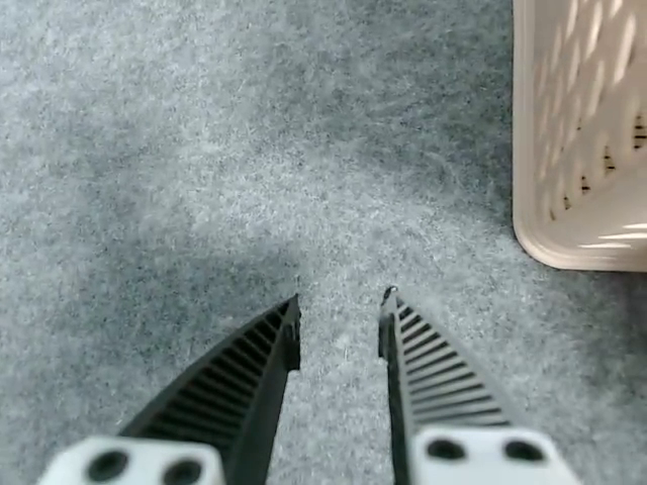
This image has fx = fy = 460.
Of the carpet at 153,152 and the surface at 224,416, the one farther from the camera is the carpet at 153,152.
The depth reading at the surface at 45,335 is 21 centimetres.
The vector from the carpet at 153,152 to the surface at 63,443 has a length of 13 centimetres.
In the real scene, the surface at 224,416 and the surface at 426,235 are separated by 12 centimetres, point to point.
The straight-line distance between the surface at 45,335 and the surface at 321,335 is 13 centimetres.
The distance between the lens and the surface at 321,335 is 18 centimetres.
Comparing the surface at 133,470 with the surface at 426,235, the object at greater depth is the surface at 426,235.
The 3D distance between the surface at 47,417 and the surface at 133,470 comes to 17 centimetres.
